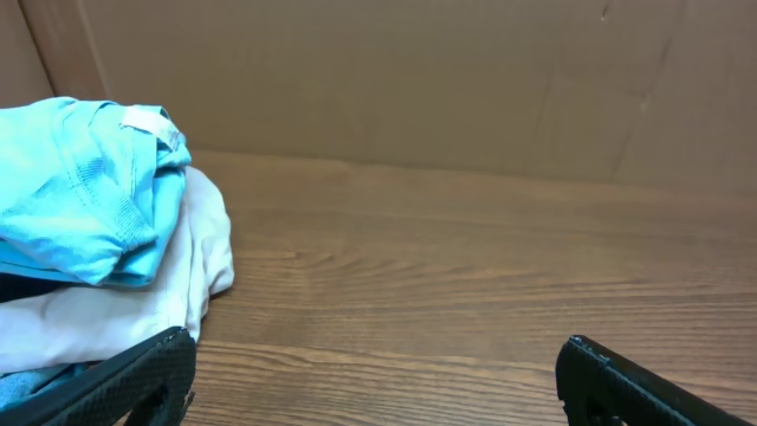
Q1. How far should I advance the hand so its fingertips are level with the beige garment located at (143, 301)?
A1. Around 14.1cm

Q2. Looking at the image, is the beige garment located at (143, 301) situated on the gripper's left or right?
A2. Left

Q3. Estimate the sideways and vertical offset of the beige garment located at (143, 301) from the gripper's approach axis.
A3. Left 16.4cm, then down 10.0cm

